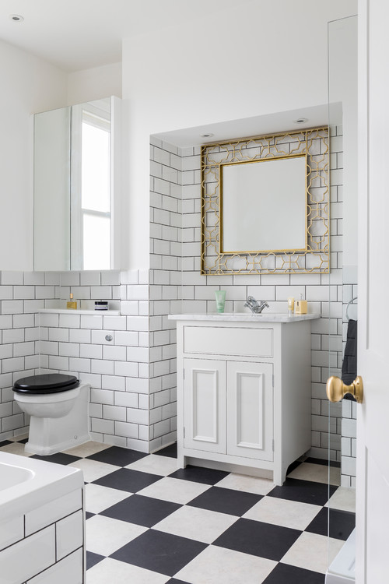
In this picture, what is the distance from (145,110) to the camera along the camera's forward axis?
12.2ft

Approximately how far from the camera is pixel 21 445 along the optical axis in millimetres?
3752

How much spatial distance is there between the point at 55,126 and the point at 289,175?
178 cm

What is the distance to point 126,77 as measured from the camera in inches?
150

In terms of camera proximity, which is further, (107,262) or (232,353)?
(107,262)

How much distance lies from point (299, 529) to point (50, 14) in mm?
3389

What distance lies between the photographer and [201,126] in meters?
3.51

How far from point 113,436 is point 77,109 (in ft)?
7.83

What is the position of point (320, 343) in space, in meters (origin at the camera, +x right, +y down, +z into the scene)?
(0.84, 0.34, 3.52)

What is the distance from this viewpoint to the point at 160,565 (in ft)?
7.15

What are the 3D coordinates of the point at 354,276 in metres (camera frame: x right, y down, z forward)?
(0.46, -0.04, 1.54)

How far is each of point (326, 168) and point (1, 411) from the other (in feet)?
9.41

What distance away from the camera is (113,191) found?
375 cm

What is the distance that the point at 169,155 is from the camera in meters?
3.93

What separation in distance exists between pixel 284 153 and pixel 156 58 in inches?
43.3

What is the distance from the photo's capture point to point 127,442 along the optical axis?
3.77 meters

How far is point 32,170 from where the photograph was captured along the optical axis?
13.4ft

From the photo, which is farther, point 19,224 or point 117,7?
point 19,224

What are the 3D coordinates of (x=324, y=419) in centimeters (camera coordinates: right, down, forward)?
(87, 85, 351)

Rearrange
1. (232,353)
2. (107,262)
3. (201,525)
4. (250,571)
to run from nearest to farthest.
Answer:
(250,571) < (201,525) < (232,353) < (107,262)

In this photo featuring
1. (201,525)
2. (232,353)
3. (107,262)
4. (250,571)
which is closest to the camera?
(250,571)

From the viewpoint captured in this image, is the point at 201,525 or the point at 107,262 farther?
the point at 107,262

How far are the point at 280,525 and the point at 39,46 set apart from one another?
11.9ft
